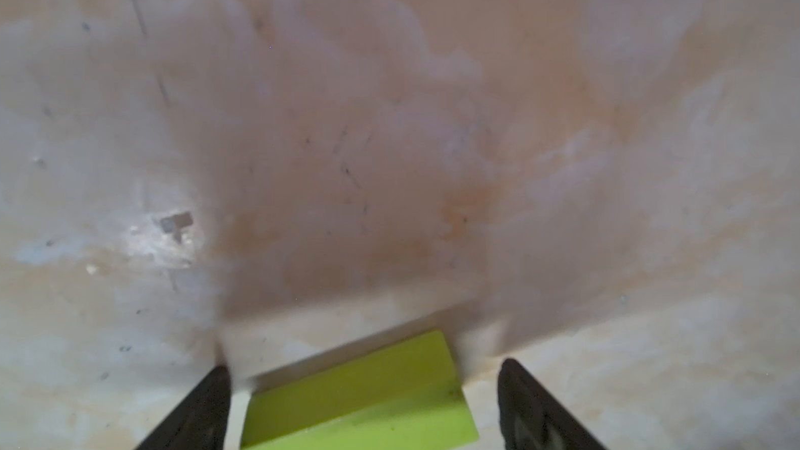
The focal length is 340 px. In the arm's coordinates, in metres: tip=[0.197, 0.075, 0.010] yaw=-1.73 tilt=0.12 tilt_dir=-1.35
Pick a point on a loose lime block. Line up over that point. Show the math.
Loose lime block: at (359, 427)
Spot straight below the gripper: (359, 390)
Offset right in the picture ≈ 0.000 m
Offset up in the picture ≈ -0.006 m
Picture right, in the arm's axes = (cos(yaw), sin(yaw)) = (cos(-1.73), sin(-1.73)) = (-0.159, -0.987)
Picture up, in the arm's axes = (-sin(yaw), cos(yaw)) = (0.987, -0.159)
Move = offset right × picture right + offset up × picture up = 0.000 × (-0.159, -0.987) + (-0.006) × (0.987, -0.159) = (-0.006, 0.001) m
Goal = tip + move = (0.197, 0.075) + (-0.006, 0.001) = (0.191, 0.076) m
Length of the move = √((-0.006)² + 0.001²) = 0.006 m
Lined up before the move (within 0.02 m)? 0.006 < 0.02, so yes
